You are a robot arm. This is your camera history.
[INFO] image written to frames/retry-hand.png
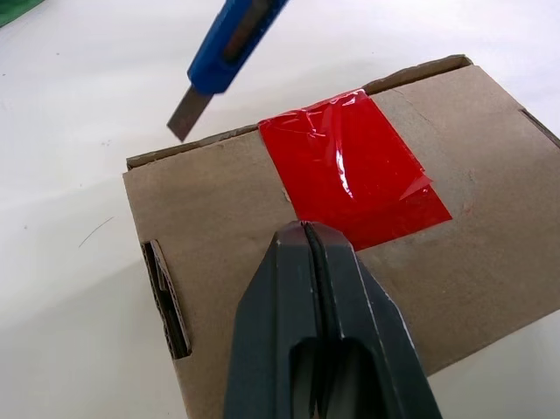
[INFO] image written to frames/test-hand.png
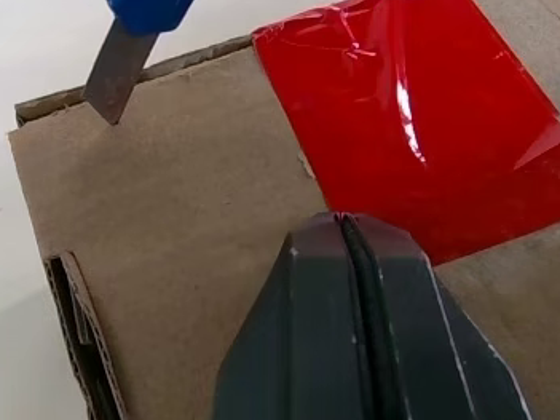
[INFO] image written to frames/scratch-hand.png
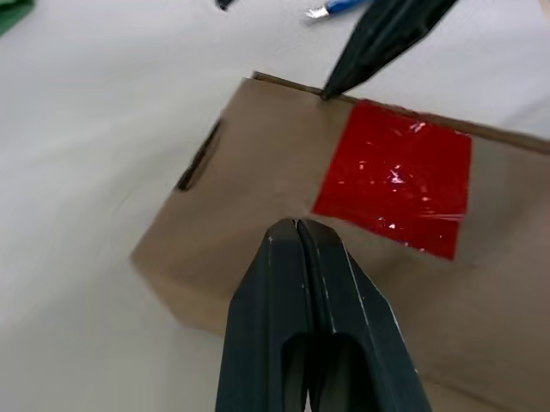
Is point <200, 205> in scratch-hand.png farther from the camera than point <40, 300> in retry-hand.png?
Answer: No
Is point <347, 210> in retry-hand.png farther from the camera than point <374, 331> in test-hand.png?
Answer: Yes
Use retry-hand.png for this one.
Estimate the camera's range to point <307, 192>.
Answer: 108 mm
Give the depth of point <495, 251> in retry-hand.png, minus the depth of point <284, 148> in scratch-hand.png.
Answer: -20 mm
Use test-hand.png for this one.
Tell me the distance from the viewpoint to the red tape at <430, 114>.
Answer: 111 mm
